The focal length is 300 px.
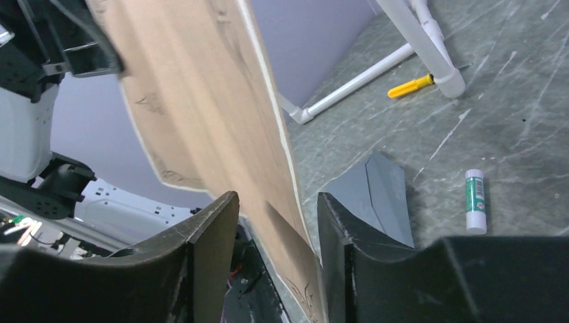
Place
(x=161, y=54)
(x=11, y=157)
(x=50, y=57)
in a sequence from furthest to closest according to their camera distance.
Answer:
(x=11, y=157), (x=50, y=57), (x=161, y=54)

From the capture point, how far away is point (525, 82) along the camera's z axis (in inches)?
15.90

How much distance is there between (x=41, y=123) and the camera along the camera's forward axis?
0.42 meters

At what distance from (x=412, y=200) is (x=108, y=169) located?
0.74 metres

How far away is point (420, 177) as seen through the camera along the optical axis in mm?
443

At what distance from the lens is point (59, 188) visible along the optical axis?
0.50 m

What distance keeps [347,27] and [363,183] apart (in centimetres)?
58.8

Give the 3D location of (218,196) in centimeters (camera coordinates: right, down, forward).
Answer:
(-5.7, 3.0, 25.8)

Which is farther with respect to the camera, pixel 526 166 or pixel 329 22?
pixel 329 22

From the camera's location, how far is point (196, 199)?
0.90 m

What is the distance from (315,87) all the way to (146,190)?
57.9cm

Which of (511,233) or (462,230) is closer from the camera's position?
(511,233)

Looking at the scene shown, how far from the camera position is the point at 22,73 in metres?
0.34

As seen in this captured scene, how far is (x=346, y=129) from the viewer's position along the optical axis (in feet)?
2.17

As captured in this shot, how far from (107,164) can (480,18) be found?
90.5cm

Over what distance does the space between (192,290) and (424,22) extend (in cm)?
68.9

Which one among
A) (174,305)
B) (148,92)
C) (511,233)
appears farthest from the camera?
(511,233)

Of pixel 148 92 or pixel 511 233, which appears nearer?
pixel 148 92

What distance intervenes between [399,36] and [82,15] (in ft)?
2.23

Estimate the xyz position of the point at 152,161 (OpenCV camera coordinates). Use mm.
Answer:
(-127, 0, 286)

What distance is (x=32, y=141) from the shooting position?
0.43 metres

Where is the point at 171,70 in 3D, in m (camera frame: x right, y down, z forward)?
(-0.078, -0.062, 0.206)

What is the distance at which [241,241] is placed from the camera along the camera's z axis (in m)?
0.68
